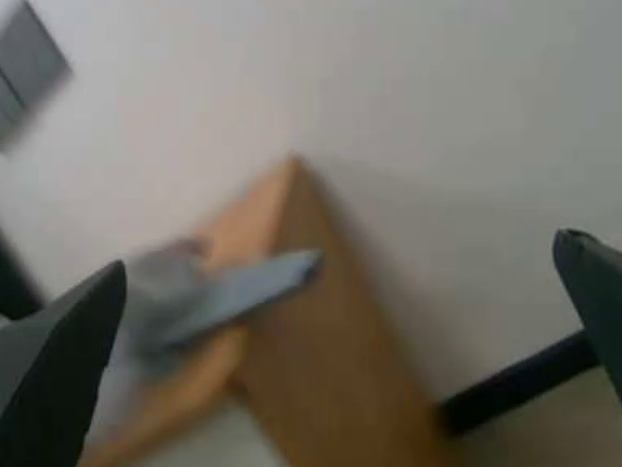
[request] Next, the distance between the point at (153, 266) and the point at (100, 103). [centimetres] Roughly is fine. Write numbers in words.
[reply] thirty-three centimetres
[request] the camera and the point at (341, 381) more than 25 centimetres apart? True or false?
[reply] true
[request] Find the real distance, not the image one, between the point at (165, 87) and the point at (341, 381). [centimetres] Roughly is fine. Write numbers in words.
[reply] thirty-seven centimetres
[request] Of the point at (299, 300) and the point at (100, 103), is the latter farther from the camera? True or false?
[reply] true
[request] Calculate the distance from the point at (401, 139) to the point at (409, 318). [centimetres] Roughly is fine. Write numbers in words.
[reply] twenty-one centimetres
